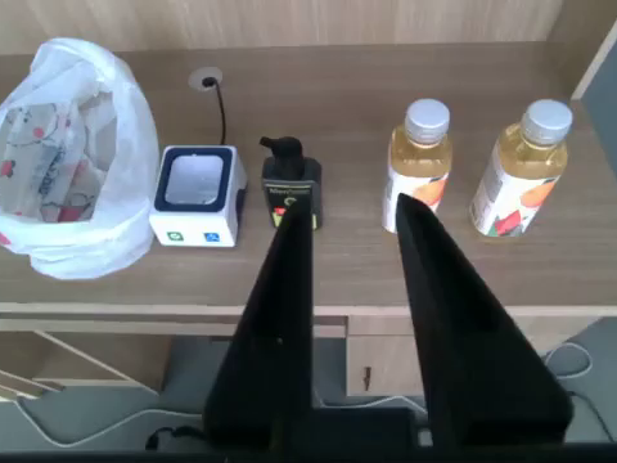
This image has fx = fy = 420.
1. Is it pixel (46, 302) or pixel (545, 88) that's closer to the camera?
That's pixel (46, 302).
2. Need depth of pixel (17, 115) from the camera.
Around 58.4 cm.
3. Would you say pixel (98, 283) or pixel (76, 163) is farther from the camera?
Pixel (76, 163) is farther.
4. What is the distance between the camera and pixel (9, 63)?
Looks like 74.3 cm.
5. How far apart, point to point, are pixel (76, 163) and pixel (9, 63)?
Roughly 29.8 cm in a straight line.
